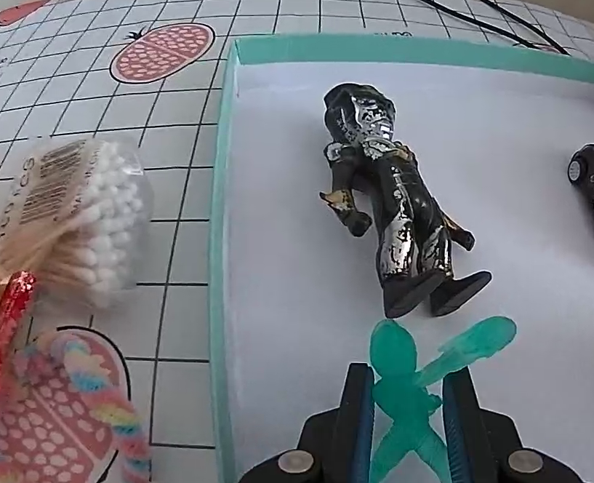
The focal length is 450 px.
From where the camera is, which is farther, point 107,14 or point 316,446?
point 107,14

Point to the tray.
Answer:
(219,229)

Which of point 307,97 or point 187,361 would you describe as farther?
point 307,97

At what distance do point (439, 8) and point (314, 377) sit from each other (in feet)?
1.018

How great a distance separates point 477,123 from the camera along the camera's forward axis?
230 millimetres

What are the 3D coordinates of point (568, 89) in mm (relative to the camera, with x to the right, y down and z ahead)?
(175, -105, 244)

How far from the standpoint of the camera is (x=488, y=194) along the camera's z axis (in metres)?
0.201

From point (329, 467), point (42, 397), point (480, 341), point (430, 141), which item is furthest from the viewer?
point (430, 141)

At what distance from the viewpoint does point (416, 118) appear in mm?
231

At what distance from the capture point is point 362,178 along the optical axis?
0.568 feet

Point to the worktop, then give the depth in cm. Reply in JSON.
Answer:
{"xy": [171, 113], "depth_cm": 24.2}

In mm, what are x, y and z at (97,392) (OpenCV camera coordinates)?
(-66, 46, 127)

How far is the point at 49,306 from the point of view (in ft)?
0.529

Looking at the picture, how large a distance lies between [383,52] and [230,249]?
143mm

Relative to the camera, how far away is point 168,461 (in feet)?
0.456

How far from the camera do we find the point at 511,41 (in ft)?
0.990

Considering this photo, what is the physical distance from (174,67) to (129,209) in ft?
0.487

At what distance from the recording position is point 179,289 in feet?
0.584

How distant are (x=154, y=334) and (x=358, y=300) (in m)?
0.081
